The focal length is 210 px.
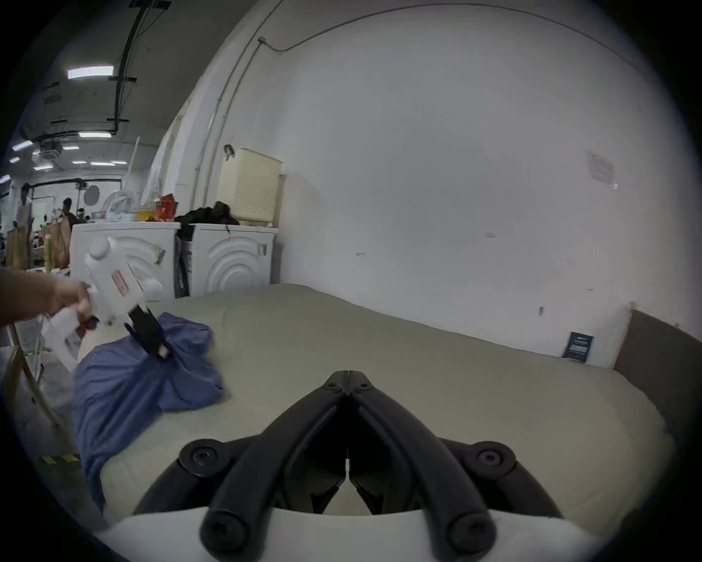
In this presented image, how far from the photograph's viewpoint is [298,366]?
47.2 centimetres

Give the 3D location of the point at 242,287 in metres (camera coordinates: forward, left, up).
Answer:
(1.148, 0.661, -0.034)

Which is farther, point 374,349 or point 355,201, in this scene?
point 355,201

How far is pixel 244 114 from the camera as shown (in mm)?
1447

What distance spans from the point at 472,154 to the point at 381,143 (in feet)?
1.639

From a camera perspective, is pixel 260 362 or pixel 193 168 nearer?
pixel 260 362

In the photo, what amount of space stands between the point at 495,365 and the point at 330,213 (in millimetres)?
1128

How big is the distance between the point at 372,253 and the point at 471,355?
27.27 inches

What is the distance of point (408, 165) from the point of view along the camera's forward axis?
93.4cm

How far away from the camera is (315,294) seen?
1.177 meters

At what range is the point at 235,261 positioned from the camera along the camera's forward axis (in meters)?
1.069

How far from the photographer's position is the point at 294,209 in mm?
1347

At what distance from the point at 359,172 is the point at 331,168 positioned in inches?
8.37

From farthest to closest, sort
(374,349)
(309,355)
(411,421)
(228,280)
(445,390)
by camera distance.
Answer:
1. (228,280)
2. (374,349)
3. (309,355)
4. (445,390)
5. (411,421)

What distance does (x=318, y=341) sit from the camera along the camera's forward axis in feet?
2.032

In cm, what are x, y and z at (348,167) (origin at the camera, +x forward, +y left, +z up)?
(110.6, 1.6, 67.4)

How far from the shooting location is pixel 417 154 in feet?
2.952

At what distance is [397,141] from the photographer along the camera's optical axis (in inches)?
36.90

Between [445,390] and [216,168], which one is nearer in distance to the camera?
[445,390]

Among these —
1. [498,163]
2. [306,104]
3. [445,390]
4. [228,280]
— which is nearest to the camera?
[445,390]

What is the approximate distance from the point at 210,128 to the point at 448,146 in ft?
6.426

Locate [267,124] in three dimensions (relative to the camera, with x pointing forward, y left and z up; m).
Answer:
(1.461, 0.777, 1.457)

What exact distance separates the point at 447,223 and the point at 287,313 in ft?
2.677
